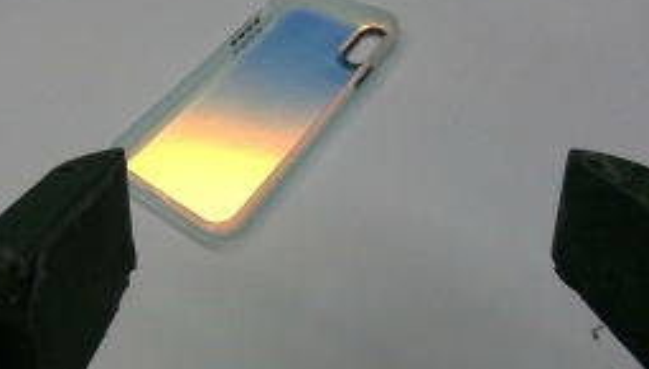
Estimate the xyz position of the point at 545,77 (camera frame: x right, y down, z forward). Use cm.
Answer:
(10.4, -5.1, 26.3)

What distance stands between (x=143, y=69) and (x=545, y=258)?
0.21m

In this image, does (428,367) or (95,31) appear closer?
(428,367)

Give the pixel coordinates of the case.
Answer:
[258,110]

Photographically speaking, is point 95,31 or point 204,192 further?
point 95,31

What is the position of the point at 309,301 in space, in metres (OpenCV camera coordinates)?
(-0.006, 0.042, 0.205)

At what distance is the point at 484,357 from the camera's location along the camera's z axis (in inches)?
7.56

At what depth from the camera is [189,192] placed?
23.4cm

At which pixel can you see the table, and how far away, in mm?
[520, 41], 277 mm

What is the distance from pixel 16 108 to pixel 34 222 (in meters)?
0.24

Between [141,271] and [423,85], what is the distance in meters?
0.15

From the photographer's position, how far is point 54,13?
0.31 m

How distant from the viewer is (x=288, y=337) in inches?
7.81

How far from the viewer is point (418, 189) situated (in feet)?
0.76

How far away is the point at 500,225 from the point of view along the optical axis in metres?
0.22

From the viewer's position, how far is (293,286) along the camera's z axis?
8.22 inches

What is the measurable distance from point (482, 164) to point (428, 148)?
0.075 feet

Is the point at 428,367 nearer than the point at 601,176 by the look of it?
No

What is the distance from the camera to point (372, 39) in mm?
282
